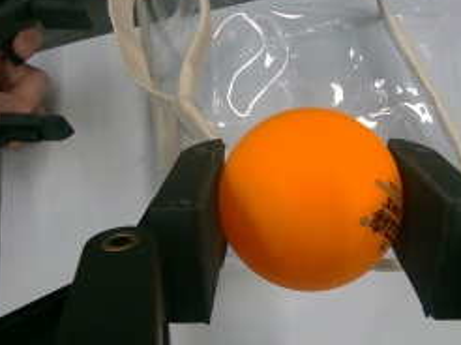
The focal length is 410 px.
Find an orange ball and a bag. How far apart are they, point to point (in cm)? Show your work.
Orange ball: pixel (308, 182), depth ≈ 8.7 cm
Bag: pixel (452, 49), depth ≈ 37.7 cm
Gap in the image plane ≈ 19.9 cm
Depth gap = 37.7 − 8.7 = 29.0 cm
Distance = √(gap in the image plane² + depth gap²) = √(19.9² + 29.0²) = 35.2 cm
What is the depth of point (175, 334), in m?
0.310
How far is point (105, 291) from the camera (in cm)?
6.1
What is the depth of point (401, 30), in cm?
38.9
